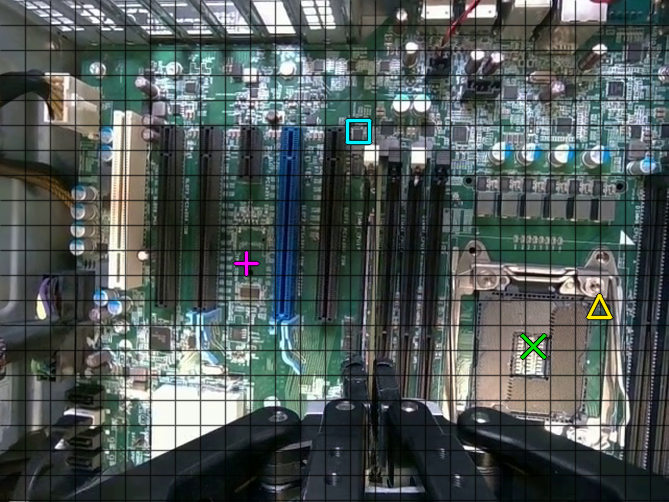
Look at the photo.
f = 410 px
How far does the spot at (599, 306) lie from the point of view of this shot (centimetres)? 18.5
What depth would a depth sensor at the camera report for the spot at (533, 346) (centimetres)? 18.9
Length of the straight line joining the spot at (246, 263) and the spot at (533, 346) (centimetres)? 14.2
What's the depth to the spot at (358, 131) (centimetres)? 19.6
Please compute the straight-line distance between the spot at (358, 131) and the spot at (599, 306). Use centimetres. 13.6
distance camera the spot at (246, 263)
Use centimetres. 20.6
